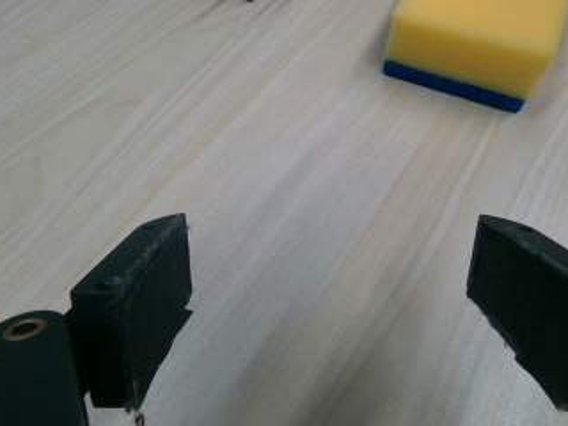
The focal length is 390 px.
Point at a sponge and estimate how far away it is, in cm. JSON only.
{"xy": [478, 47], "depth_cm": 16.3}
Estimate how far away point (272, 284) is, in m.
0.15
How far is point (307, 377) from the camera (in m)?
0.13
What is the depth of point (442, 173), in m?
0.17
